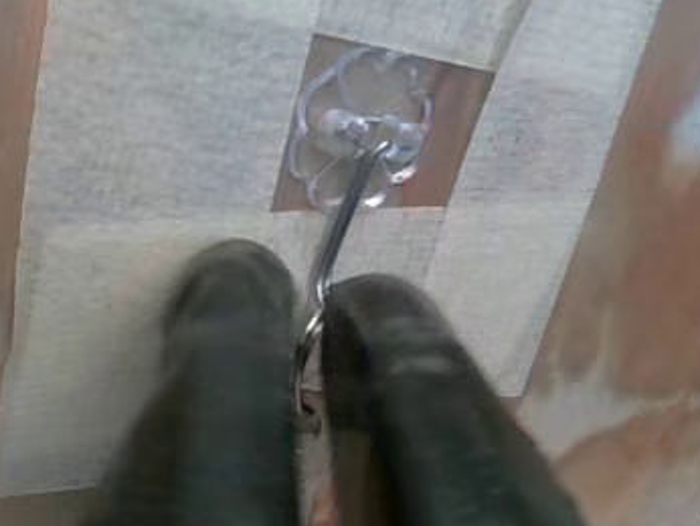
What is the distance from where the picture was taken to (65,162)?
0.088 meters

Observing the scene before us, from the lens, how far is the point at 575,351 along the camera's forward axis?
0.168m

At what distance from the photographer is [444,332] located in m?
0.100

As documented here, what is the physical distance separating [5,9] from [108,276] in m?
0.033

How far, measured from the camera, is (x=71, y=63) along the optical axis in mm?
84

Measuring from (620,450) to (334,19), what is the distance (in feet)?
0.437

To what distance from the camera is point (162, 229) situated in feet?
0.326

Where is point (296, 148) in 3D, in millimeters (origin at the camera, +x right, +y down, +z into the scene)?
(-7, -15, 107)

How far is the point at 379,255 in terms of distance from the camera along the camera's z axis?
0.408ft

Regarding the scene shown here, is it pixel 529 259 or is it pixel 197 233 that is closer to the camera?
pixel 197 233

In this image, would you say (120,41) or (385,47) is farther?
(385,47)

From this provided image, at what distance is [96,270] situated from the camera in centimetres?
9.6

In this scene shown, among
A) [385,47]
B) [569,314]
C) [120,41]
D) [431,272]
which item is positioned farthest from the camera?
[569,314]

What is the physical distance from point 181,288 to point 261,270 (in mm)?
11

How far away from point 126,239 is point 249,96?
2.3 cm

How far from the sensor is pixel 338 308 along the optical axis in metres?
0.109

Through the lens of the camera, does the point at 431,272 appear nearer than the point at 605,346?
Yes

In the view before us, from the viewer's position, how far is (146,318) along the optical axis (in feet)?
0.335

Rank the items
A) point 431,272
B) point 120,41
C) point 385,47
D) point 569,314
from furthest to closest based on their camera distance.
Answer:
point 569,314 → point 431,272 → point 385,47 → point 120,41

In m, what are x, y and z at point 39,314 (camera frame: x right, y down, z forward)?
(-0.037, 0.006, 0.094)

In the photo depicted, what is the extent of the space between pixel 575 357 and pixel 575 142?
1.92 inches

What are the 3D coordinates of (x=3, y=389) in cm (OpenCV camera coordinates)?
(-4.2, 1.5, 9.5)

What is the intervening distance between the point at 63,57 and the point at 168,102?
0.013m
